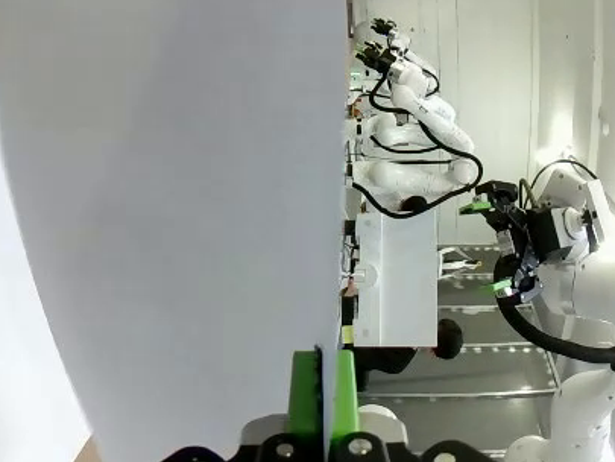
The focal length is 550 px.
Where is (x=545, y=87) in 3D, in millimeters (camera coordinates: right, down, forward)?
(2224, -1310, 4650)

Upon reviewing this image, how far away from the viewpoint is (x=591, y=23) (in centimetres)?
354.8

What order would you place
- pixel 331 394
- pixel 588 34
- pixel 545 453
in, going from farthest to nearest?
1. pixel 588 34
2. pixel 545 453
3. pixel 331 394

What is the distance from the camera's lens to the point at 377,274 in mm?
2506

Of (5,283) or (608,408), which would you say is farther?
(608,408)

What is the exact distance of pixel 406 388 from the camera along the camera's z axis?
4.50m

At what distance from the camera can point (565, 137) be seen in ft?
14.20

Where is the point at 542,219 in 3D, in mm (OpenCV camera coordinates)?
(290, -12, 634)

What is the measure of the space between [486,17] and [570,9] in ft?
3.16

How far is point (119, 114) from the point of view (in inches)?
6.20

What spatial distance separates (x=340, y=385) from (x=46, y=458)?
32.3 cm

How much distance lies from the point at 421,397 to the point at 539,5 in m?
3.70

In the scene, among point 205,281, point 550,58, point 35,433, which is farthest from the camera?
point 550,58

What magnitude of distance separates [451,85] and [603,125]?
1.79m

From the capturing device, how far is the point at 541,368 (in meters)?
4.60

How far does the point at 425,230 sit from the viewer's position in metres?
2.46

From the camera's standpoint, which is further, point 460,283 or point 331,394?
point 460,283

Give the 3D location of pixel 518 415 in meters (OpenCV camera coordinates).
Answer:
(1.759, 1.546, 4.174)

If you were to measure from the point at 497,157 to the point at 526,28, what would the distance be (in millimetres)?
1312

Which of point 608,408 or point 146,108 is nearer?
point 146,108

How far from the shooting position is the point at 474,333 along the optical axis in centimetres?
507.2

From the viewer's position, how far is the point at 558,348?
0.65 metres

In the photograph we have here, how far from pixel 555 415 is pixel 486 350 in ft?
14.11
